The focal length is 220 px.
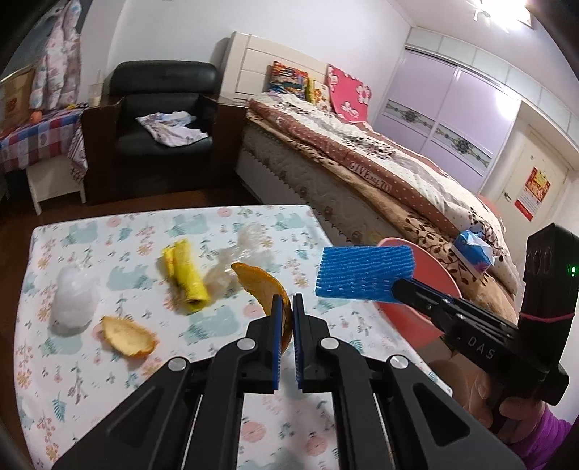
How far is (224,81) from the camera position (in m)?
1.31

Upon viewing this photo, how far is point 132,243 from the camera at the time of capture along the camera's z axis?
25.7 centimetres

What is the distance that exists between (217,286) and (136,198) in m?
1.14

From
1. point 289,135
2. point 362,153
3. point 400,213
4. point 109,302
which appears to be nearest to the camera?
point 109,302

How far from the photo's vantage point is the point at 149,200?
1.05m

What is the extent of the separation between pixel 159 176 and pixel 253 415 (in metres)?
1.19

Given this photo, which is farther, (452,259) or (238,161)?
(238,161)

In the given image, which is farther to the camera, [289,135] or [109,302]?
[289,135]

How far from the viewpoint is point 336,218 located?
2.702ft

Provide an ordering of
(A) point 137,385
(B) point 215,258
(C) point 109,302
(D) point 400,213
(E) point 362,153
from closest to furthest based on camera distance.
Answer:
1. (A) point 137,385
2. (C) point 109,302
3. (B) point 215,258
4. (D) point 400,213
5. (E) point 362,153

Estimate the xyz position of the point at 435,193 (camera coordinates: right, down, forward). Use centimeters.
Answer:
(49.8, -17.6, 61.8)

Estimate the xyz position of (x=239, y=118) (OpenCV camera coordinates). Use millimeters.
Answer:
(-271, -709, 1080)

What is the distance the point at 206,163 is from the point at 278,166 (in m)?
0.43

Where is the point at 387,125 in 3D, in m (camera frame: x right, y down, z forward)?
(1.421, -1.727, 2.641)

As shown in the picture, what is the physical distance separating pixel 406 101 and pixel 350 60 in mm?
1058

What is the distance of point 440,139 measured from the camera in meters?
2.08

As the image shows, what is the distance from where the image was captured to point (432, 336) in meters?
0.27

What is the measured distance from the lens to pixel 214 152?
113.7cm

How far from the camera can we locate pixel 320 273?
20.6 cm

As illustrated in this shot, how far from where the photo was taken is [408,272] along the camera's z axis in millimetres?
175

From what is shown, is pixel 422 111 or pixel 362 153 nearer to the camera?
pixel 362 153

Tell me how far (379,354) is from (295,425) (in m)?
0.14

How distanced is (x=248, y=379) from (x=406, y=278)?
0.16m
